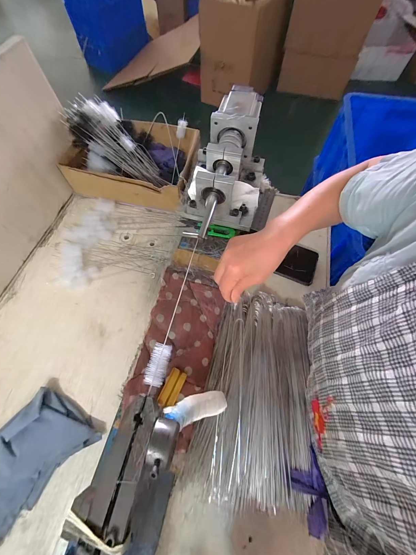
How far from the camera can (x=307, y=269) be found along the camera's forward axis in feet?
1.57

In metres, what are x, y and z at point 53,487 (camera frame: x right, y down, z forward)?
(-0.219, 0.286, 0.370)

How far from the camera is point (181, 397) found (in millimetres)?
357

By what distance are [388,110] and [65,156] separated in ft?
3.17

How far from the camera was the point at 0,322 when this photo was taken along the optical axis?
44.1 centimetres

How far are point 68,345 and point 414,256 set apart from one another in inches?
19.80

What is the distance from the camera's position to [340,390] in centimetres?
26.1

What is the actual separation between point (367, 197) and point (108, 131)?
0.53 meters

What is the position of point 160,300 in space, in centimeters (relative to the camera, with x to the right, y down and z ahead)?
(-8.0, 3.1, 39.6)

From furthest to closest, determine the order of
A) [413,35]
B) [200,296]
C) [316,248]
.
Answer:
[413,35] → [316,248] → [200,296]

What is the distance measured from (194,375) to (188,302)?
106mm

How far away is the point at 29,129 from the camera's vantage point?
393 mm

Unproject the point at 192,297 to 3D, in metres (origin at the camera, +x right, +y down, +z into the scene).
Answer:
(-0.028, 0.026, 0.401)

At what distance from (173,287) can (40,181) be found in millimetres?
373

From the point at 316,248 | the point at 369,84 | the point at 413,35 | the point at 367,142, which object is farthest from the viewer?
the point at 369,84

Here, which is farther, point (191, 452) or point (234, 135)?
point (234, 135)

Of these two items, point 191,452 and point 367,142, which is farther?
point 367,142

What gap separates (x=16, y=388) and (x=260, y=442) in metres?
0.39

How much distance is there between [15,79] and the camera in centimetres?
34.9

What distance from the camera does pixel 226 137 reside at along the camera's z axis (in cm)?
40.5

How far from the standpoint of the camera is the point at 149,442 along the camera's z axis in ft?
0.80

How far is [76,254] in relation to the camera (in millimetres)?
469

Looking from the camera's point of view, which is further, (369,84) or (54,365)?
(369,84)
